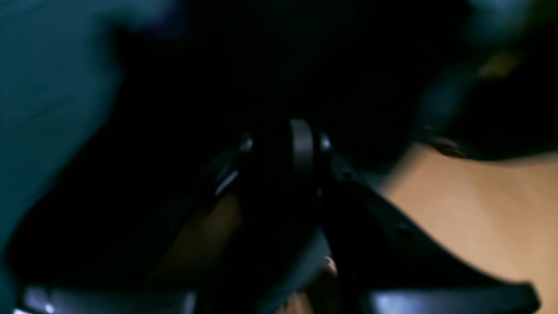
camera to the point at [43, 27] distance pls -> approx. 0.174 m
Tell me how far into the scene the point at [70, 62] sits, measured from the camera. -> approx. 0.175 m
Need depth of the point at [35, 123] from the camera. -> approx. 0.170 m
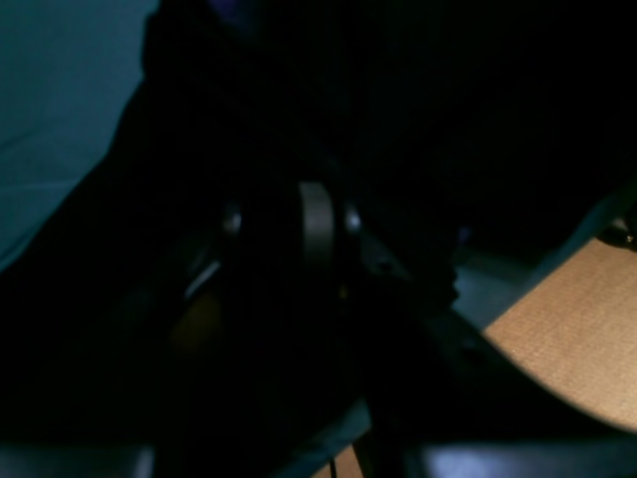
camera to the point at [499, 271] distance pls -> approx. 0.175 m
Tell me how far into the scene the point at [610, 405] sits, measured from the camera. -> approx. 0.901 m
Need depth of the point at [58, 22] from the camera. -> approx. 0.176 m
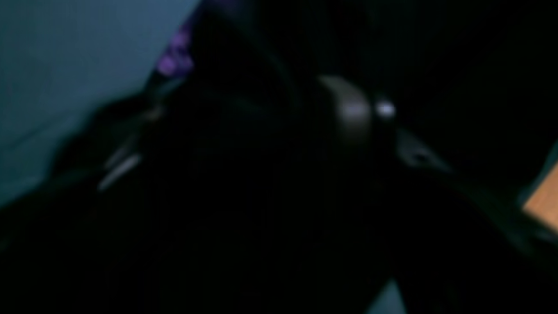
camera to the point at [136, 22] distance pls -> approx. 0.192 m
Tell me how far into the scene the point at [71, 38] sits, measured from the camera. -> approx. 0.189 m
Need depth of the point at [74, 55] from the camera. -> approx. 0.189 m
